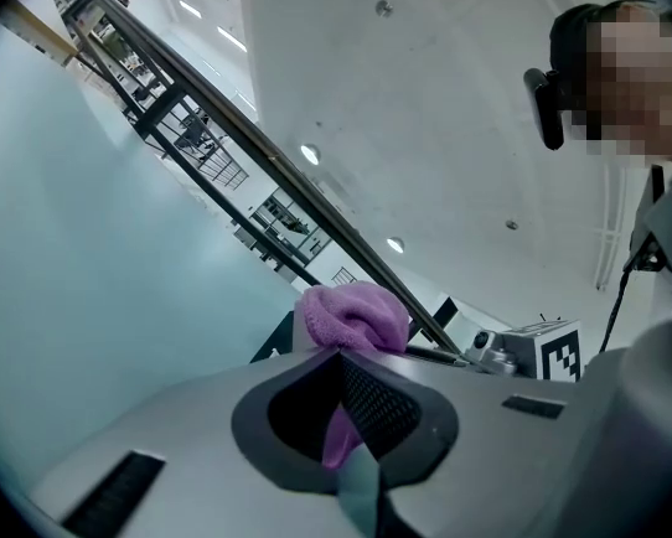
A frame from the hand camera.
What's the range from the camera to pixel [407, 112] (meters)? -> 2.27 meters.
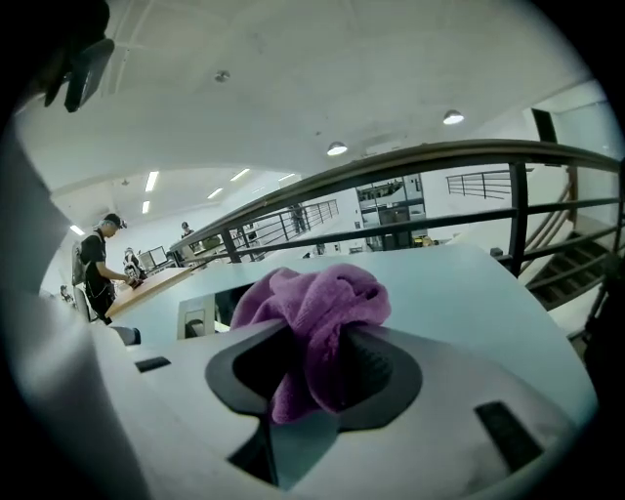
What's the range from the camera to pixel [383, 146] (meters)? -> 4.41 meters.
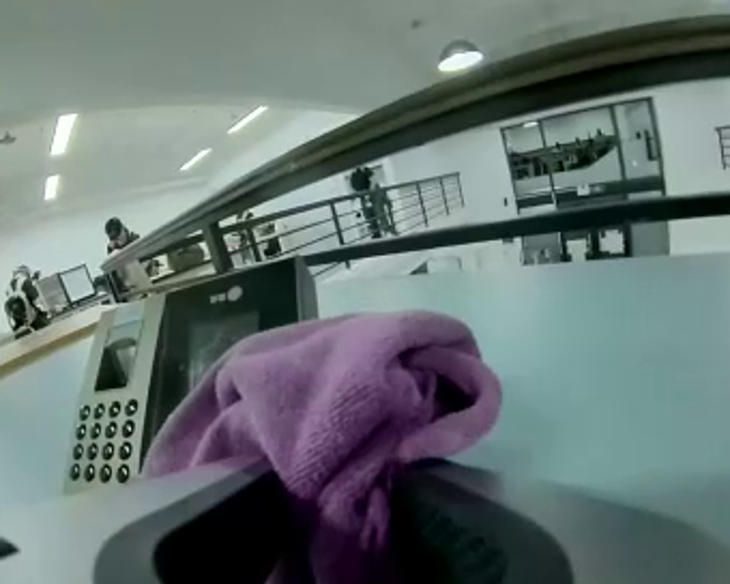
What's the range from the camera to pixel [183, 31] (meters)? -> 1.94 meters.
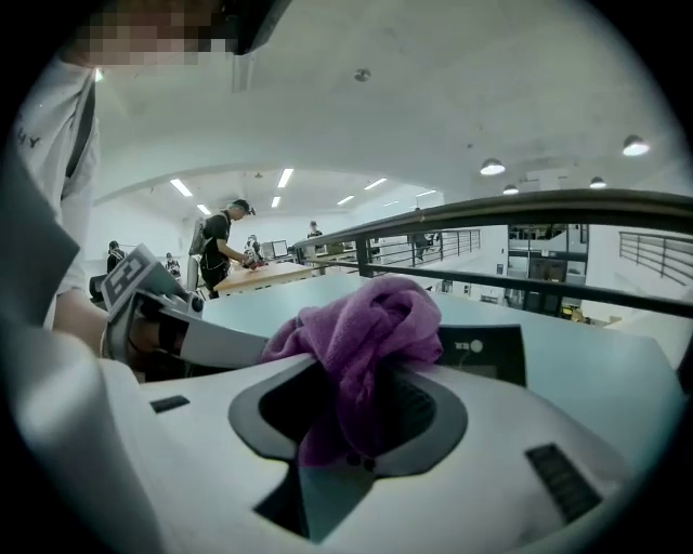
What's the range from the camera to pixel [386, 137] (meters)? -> 2.41 meters.
